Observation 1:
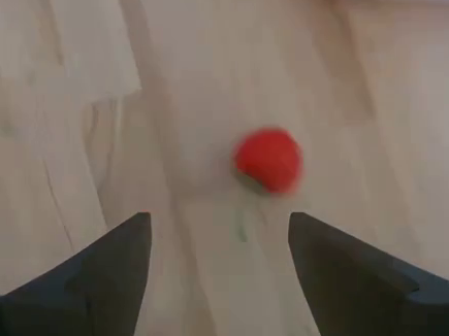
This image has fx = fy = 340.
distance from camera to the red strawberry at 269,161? It's roughly 0.19 m from the lens.
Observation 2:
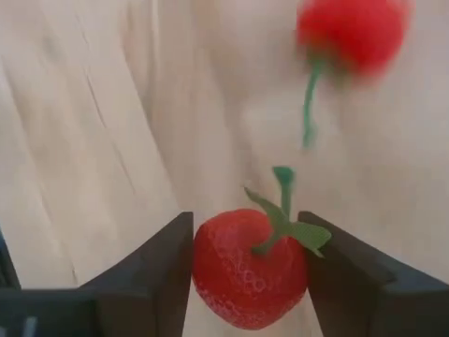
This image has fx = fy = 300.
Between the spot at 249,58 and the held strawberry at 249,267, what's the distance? ~0.10 m
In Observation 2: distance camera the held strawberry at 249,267 Approximately 0.09 m.
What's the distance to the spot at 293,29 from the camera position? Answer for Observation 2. Approximately 0.14 m.
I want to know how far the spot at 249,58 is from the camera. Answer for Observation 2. Somewhere near 0.15 m.
